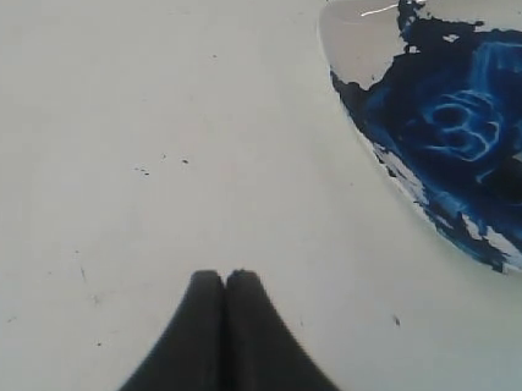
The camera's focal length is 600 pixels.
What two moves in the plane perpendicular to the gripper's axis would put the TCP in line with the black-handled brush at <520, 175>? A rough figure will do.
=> Right: 16 centimetres / down: 5 centimetres.
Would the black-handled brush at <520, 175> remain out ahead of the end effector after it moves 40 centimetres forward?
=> Nope.
